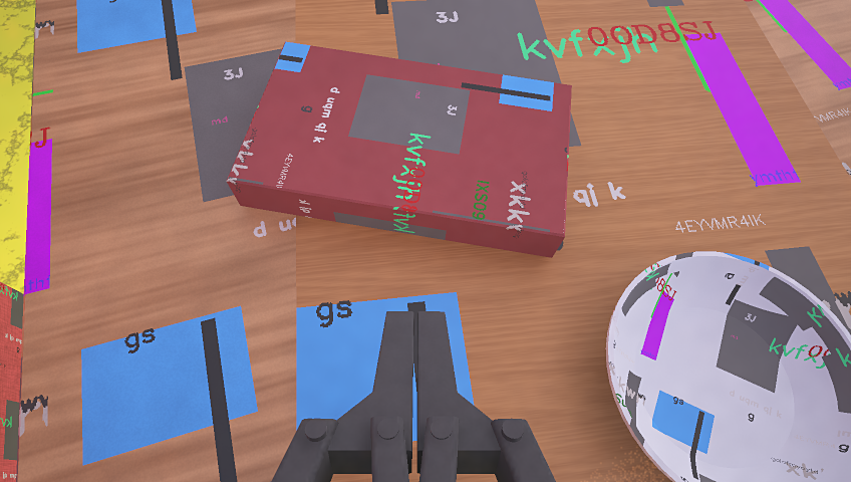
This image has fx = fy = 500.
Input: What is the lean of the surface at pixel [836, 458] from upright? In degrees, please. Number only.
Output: 39
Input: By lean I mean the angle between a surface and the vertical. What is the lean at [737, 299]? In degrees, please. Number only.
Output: 53
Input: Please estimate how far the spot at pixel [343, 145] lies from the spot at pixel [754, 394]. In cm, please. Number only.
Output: 19.6
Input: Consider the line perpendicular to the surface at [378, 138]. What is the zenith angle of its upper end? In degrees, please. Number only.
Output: 0
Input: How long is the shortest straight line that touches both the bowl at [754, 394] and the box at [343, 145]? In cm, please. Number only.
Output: 3.1
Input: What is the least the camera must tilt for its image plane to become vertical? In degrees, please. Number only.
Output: 63
